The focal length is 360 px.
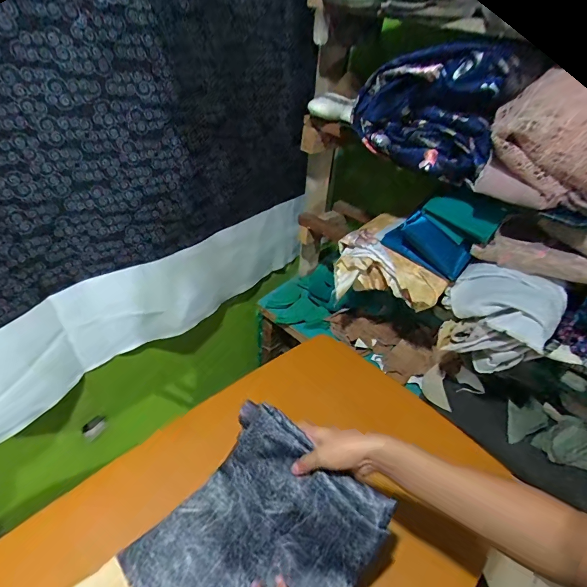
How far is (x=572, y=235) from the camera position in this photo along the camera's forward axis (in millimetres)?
602

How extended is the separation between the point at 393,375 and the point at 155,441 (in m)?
0.564

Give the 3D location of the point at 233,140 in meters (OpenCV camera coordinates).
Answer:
(-0.135, -0.346, 0.818)

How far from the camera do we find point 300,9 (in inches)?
29.73

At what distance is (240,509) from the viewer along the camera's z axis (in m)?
0.493

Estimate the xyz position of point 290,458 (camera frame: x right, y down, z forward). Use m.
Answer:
(-0.004, 0.211, 0.463)

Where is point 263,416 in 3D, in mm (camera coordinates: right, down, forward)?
(-39, 162, 478)

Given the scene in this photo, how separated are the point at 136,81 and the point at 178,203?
9.01 inches

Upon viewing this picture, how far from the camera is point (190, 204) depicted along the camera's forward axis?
2.540ft

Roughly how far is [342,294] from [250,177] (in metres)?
0.374

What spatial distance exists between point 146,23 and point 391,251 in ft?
1.901

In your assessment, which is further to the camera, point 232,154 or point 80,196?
point 232,154

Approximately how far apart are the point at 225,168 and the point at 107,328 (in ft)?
1.471

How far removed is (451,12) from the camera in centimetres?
62.2

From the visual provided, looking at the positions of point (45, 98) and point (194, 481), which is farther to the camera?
point (194, 481)

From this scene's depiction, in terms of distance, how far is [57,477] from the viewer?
924 millimetres

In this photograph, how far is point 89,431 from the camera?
3.044ft

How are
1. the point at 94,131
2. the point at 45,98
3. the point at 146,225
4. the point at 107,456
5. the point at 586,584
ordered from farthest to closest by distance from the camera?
the point at 107,456 → the point at 146,225 → the point at 94,131 → the point at 45,98 → the point at 586,584

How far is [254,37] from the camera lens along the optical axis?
29.63 inches

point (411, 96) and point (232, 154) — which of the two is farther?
point (232, 154)

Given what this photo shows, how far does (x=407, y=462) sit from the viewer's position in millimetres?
398

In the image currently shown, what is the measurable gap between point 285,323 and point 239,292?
181mm

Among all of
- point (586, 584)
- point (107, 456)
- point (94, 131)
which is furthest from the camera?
point (107, 456)
